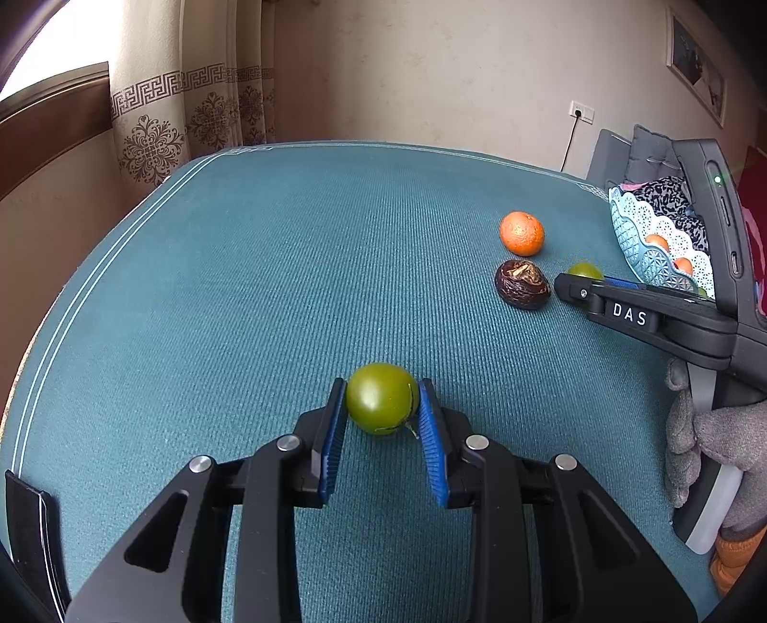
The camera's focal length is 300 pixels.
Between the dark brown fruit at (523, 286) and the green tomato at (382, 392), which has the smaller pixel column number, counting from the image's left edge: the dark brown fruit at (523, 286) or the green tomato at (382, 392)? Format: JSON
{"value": "the green tomato"}
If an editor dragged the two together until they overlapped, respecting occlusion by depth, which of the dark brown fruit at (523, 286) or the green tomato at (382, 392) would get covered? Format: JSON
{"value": "the dark brown fruit"}
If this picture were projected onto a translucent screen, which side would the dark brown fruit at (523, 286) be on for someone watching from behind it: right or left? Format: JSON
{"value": "left"}
